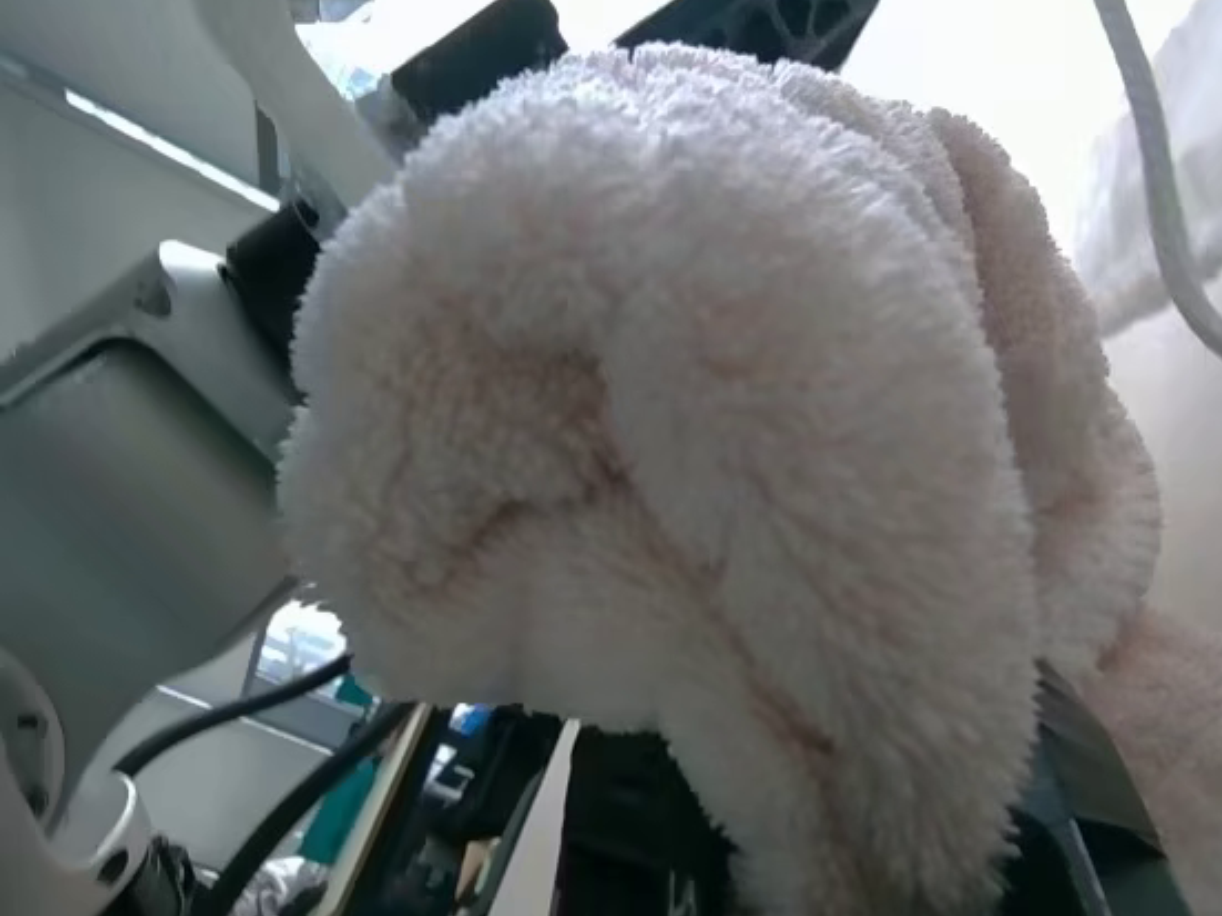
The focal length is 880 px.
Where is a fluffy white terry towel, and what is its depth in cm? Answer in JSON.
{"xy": [717, 433], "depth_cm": 5.2}
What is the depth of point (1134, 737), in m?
0.091
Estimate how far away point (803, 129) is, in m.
0.059
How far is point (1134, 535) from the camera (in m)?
0.093
